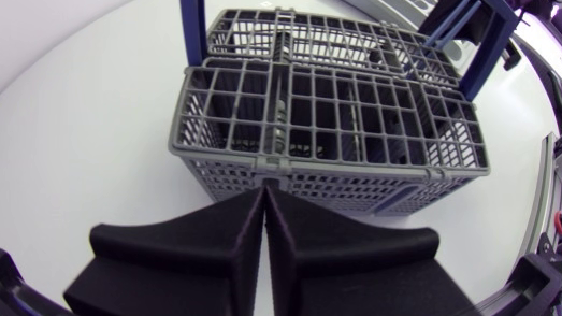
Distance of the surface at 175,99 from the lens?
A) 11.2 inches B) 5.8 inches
A
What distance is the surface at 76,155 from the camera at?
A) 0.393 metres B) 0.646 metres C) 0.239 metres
C
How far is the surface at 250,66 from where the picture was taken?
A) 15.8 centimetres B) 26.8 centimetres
A
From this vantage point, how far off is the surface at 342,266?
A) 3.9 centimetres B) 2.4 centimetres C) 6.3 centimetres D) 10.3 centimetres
A
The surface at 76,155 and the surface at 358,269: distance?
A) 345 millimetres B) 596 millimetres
A
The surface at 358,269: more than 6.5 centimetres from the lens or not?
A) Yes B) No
B
